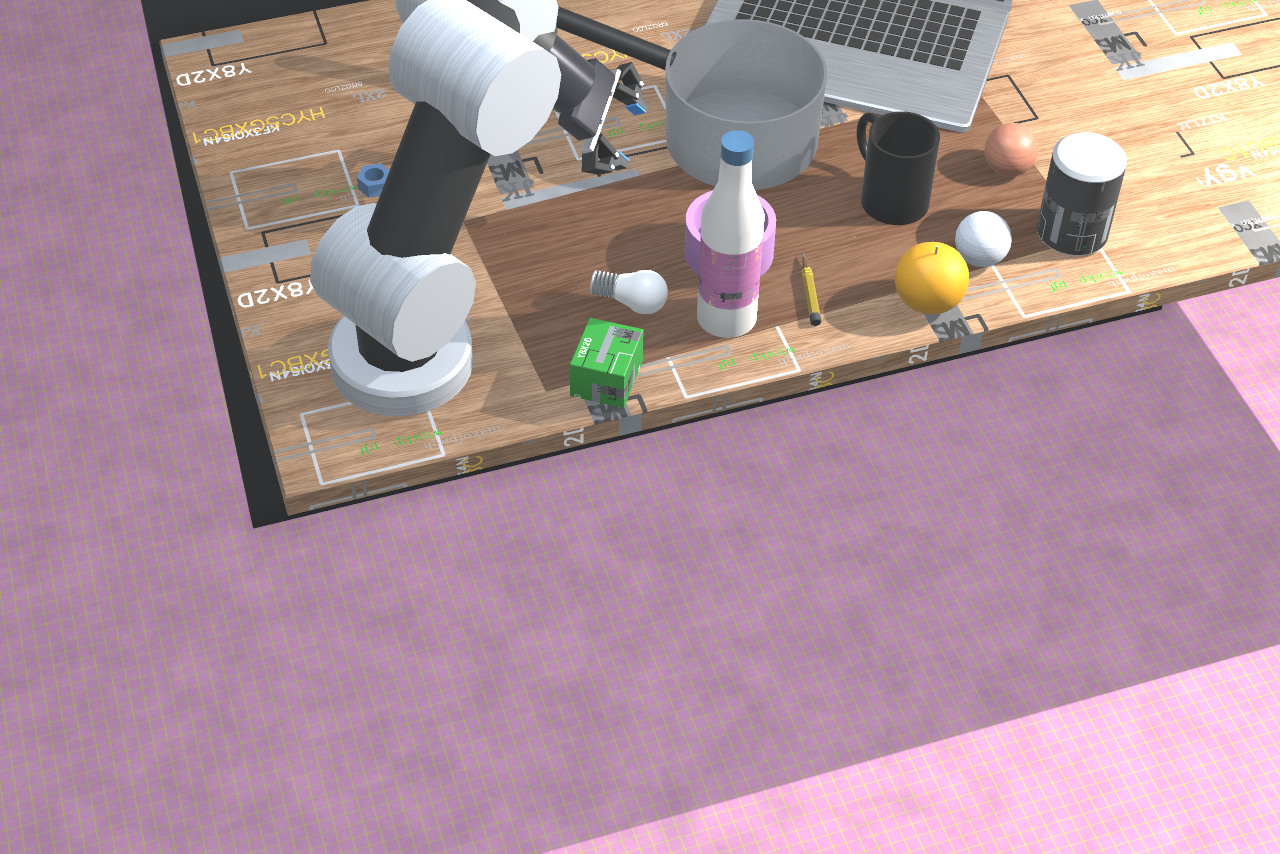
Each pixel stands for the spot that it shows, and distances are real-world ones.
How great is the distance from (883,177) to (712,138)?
7.15 inches

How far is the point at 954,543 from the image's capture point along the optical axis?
301.1 centimetres

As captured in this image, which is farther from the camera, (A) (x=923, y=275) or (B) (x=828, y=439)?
(B) (x=828, y=439)

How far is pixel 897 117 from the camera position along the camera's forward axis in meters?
2.131

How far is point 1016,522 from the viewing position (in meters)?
3.037

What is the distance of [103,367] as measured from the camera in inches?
126.69

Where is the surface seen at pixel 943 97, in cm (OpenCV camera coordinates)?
(33.4, -36.3, 226.9)

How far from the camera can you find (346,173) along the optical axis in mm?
2196

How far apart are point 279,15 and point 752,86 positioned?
55.2 centimetres

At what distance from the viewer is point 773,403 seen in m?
3.185

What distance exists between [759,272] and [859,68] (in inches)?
16.06

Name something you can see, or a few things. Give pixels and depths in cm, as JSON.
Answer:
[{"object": "pot", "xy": [731, 88], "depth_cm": 228.7}, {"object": "ball", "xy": [983, 239], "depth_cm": 207.2}]

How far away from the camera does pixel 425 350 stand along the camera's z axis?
6.318 feet

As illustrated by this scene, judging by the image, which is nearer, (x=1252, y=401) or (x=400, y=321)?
(x=400, y=321)

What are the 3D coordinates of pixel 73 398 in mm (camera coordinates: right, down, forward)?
(-873, -44, 3175)

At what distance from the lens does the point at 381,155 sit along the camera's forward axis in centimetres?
221.5

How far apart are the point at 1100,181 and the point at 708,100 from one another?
0.460 meters

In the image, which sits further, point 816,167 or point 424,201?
point 816,167
